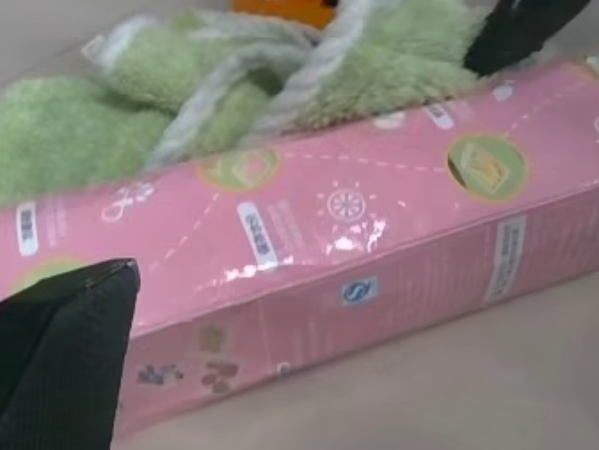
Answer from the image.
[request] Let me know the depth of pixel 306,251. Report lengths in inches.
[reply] 6.8 inches.
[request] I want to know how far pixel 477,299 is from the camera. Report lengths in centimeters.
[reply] 21.0 centimeters, roughly.
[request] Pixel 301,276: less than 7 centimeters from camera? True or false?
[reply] false
